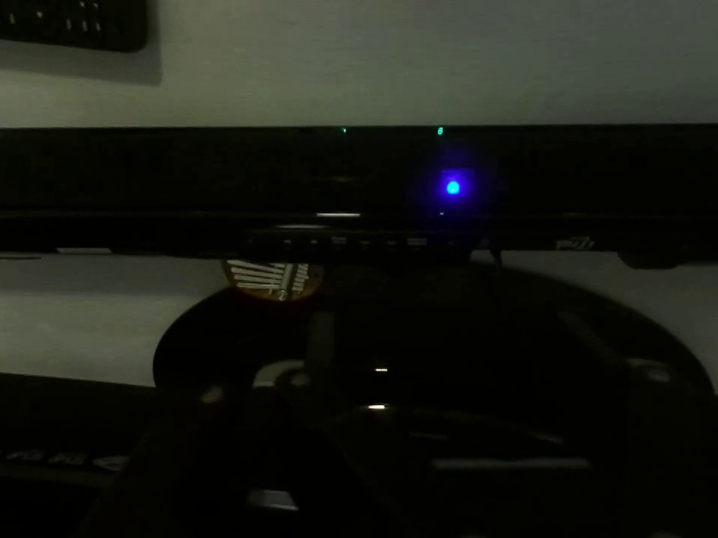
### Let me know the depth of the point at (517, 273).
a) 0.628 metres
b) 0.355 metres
b

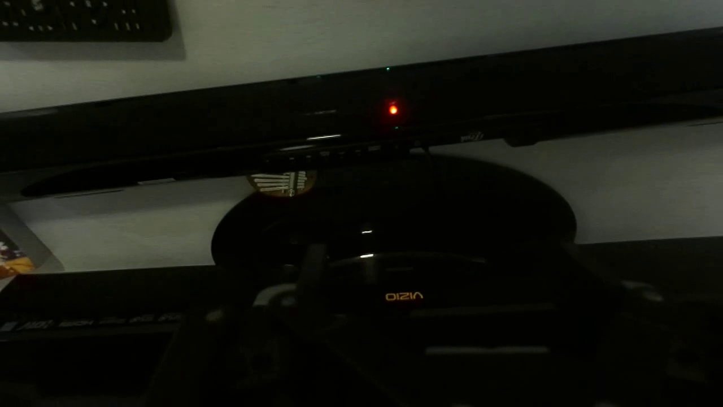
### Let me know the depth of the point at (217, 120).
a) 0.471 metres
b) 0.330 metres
b

